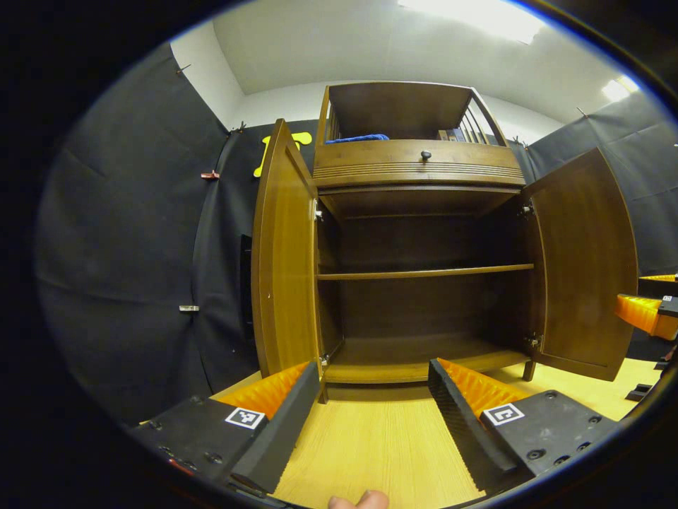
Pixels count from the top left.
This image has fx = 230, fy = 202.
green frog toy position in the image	not found
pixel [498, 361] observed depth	43.4 cm
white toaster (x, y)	not in frame
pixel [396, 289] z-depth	86.1 cm
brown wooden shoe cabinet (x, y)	[419, 177]
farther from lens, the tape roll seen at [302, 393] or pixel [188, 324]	tape roll not found
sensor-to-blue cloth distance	60.3 cm
